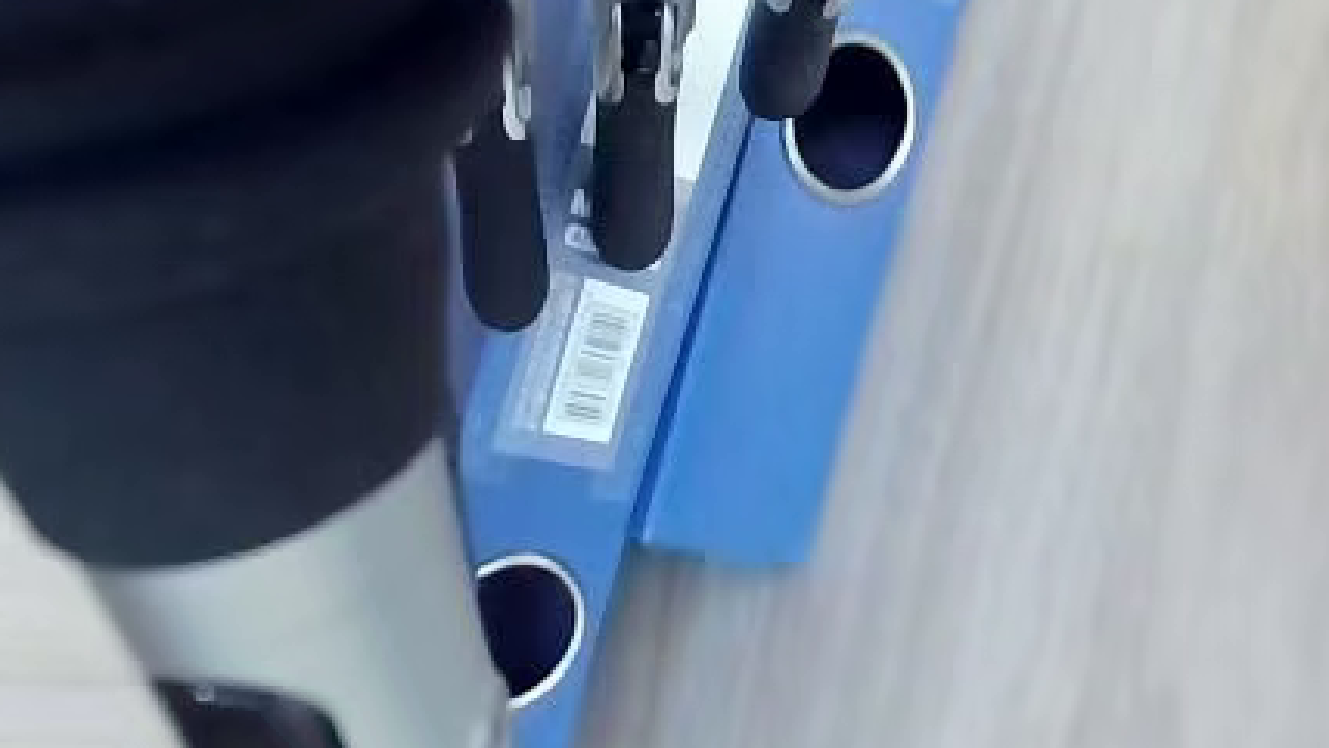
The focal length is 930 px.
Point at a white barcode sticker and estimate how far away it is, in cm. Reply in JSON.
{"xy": [588, 364], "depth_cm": 16.5}
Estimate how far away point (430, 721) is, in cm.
7.1
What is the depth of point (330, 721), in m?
0.066
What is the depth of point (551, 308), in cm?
16.1
